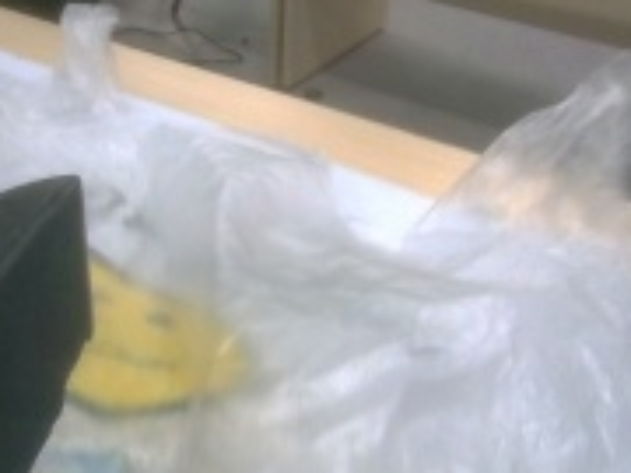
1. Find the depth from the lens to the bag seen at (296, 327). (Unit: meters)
0.258 m
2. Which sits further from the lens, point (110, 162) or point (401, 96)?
point (401, 96)
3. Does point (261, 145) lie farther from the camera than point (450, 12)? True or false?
false
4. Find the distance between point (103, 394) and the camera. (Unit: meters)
0.240 m
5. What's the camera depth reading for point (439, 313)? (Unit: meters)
0.258 m
